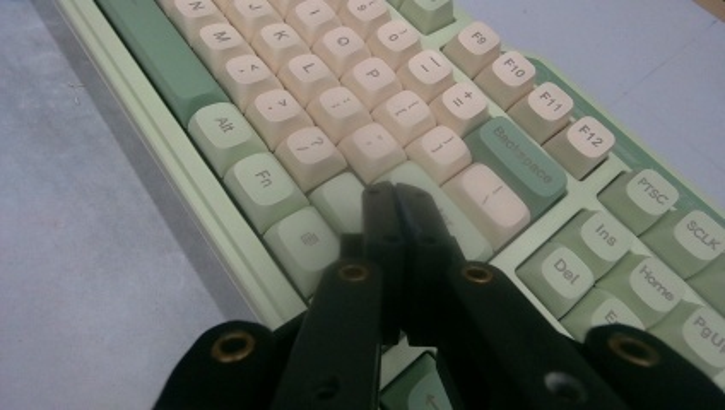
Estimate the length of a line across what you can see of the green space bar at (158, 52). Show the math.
Actual span ≈ 1.7 cm
Endpoints: (141, 65), (180, 37)
Span in pixels = √((180 − 141)² + (65 − 37)²) = 48 px
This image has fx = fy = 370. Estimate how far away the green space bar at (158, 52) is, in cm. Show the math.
Depth = focal length × actual span / span in pixels = 370 × 1.7 / 48 = 13.1 cm
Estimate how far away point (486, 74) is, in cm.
14.3
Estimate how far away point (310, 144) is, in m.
0.118
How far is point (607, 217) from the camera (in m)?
0.119
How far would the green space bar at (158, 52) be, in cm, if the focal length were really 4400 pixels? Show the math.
Depth = focal length × actual span / span in pixels = 4400 × 1.7 / 48 = 155.8 cm
